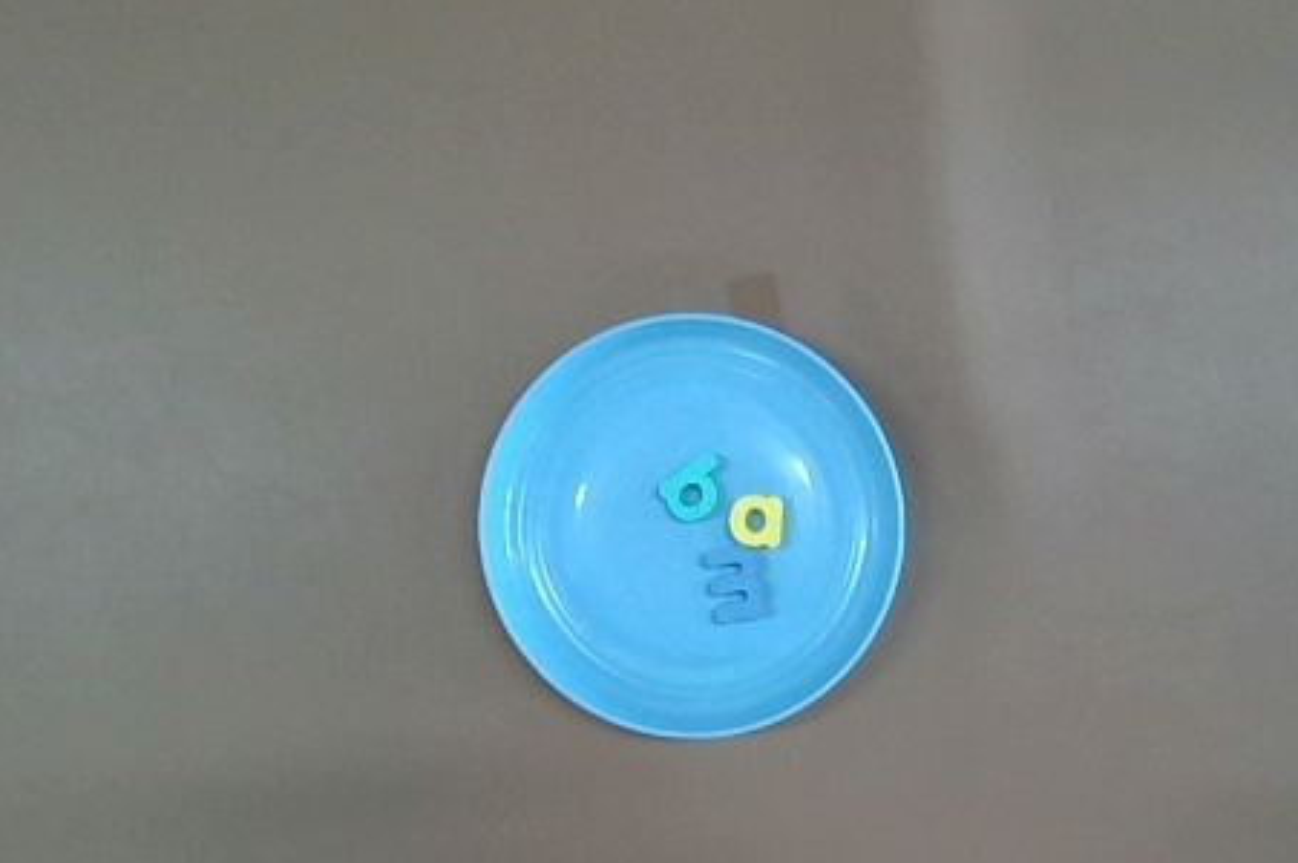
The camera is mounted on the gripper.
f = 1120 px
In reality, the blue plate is 19.7 centimeters wide.
